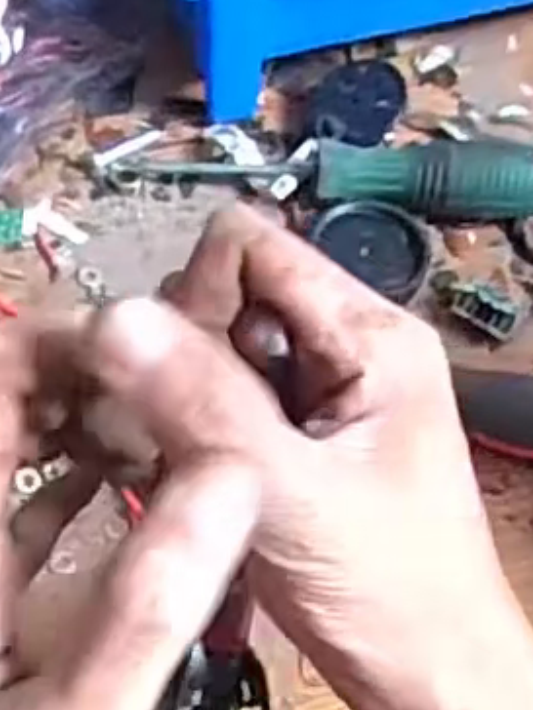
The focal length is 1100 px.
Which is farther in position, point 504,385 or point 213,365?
point 504,385

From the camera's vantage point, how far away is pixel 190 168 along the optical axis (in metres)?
0.526

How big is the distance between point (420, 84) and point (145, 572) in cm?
44.4

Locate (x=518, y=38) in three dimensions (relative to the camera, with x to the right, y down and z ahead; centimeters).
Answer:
(12.9, -16.1, 60.4)

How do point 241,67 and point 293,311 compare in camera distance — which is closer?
point 293,311

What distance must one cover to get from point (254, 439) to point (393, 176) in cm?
32.8

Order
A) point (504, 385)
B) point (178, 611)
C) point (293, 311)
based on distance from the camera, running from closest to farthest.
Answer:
point (178, 611) < point (293, 311) < point (504, 385)

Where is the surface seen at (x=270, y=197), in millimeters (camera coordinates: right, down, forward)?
(1, -70, 514)

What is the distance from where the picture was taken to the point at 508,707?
0.239 m

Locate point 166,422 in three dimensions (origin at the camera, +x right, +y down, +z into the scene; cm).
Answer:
(-1.8, 1.2, 19.7)

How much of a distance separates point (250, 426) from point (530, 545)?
281mm

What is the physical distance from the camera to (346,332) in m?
0.238

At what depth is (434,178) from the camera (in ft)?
1.660

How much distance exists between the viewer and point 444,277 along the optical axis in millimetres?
509

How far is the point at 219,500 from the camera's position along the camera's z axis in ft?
0.616

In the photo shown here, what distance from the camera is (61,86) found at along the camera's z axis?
53.2 cm

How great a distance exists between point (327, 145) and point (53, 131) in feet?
0.432

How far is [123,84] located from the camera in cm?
54.9

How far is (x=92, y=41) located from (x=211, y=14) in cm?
7.6

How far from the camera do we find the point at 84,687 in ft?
0.581

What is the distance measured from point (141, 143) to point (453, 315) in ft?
0.551

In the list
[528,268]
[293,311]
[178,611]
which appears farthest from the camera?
[528,268]
